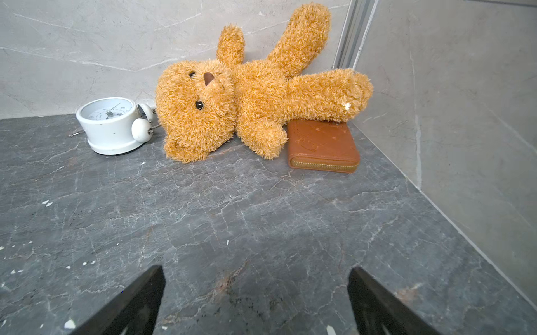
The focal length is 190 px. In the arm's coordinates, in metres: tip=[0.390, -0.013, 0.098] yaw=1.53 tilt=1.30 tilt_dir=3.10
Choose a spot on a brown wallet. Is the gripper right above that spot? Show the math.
Brown wallet: pixel (321, 141)
Spot straight below the gripper: (256, 319)
Error right in the picture ≈ 0.094 m
Error up in the picture ≈ 0.200 m
Picture right, in the arm's axes = (cos(yaw), sin(yaw)) = (cos(1.53), sin(1.53)) = (0.041, 0.999)
Picture up, in the arm's axes = (-sin(yaw), cos(yaw)) = (-0.999, 0.041)
Move = error right · picture right + error up · picture up = 0.094 · (0.041, 0.999) + 0.200 · (-0.999, 0.041) = (-0.196, 0.102) m
Target = tip + move = (0.390, -0.013) + (-0.196, 0.102) = (0.194, 0.089) m
Distance to move = √((-0.196)² + 0.102²) = 0.221 m
Lined up (within 0.02 m)? 0.221 ≥ 0.02, so no
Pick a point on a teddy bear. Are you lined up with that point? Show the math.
Teddy bear: pixel (219, 98)
Spot straight below the gripper: (256, 319)
Error right in the picture ≈ -0.055 m
Error up in the picture ≈ 0.206 m
Picture right, in the arm's axes = (cos(yaw), sin(yaw)) = (cos(1.53), sin(1.53)) = (0.041, 0.999)
Picture up, in the arm's axes = (-sin(yaw), cos(yaw)) = (-0.999, 0.041)
Move = error right · picture right + error up · picture up = -0.055 · (0.041, 0.999) + 0.206 · (-0.999, 0.041) = (-0.208, -0.046) m
Target = tip + move = (0.390, -0.013) + (-0.208, -0.046) = (0.182, -0.059) m
Distance to move = √((-0.208)² + (-0.046)²) = 0.213 m
Lined up (within 0.02 m)? 0.213 ≥ 0.02, so no
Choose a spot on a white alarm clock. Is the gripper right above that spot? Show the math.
White alarm clock: pixel (114, 126)
Spot straight below the gripper: (256, 319)
Error right in the picture ≈ -0.200 m
Error up in the picture ≈ 0.188 m
Picture right, in the arm's axes = (cos(yaw), sin(yaw)) = (cos(1.53), sin(1.53)) = (0.041, 0.999)
Picture up, in the arm's axes = (-sin(yaw), cos(yaw)) = (-0.999, 0.041)
Move = error right · picture right + error up · picture up = -0.200 · (0.041, 0.999) + 0.188 · (-0.999, 0.041) = (-0.196, -0.192) m
Target = tip + move = (0.390, -0.013) + (-0.196, -0.192) = (0.194, -0.205) m
Distance to move = √((-0.196)² + (-0.192)²) = 0.274 m
Lined up (within 0.02 m)? 0.274 ≥ 0.02, so no
